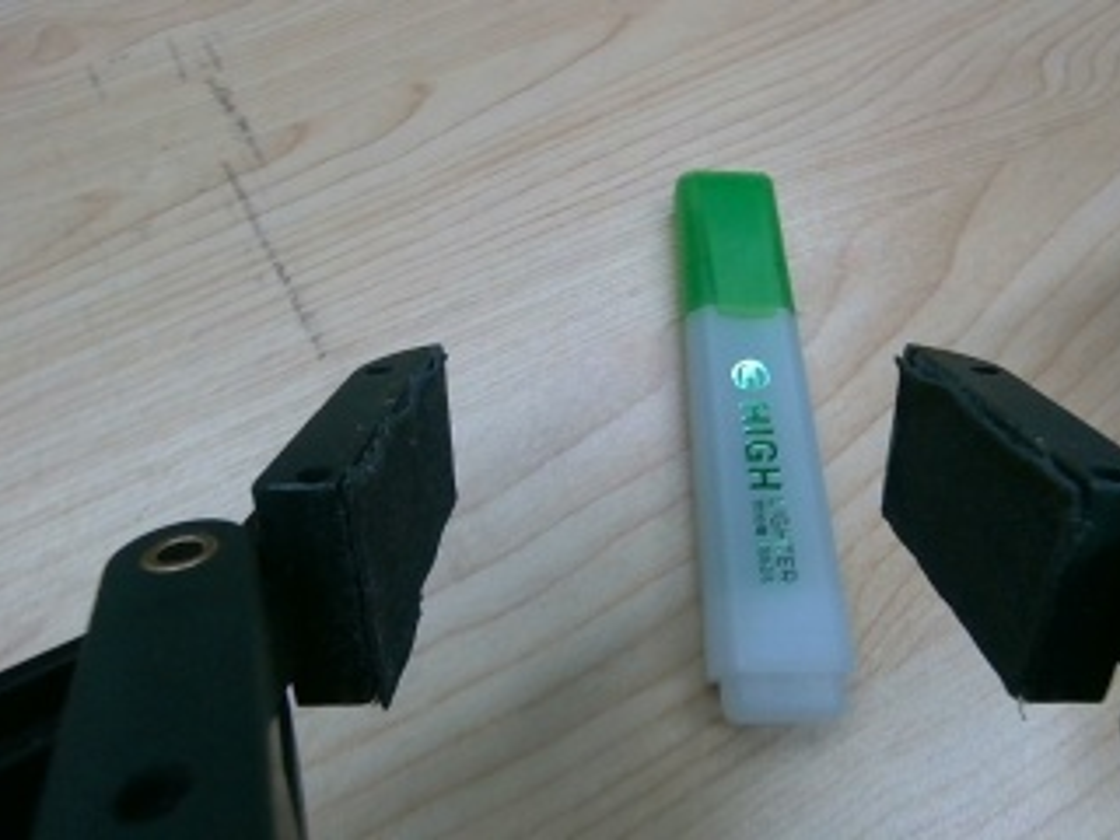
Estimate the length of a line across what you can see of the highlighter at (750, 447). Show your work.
Actual span: about 2.3 cm
Opposite edges: (694, 451), (813, 443)
Span in the image = sqrt((813 - 694)^2 + (451 - 443)^2) = 119 px
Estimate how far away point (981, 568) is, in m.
0.085
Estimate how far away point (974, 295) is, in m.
0.184
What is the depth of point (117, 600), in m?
0.065
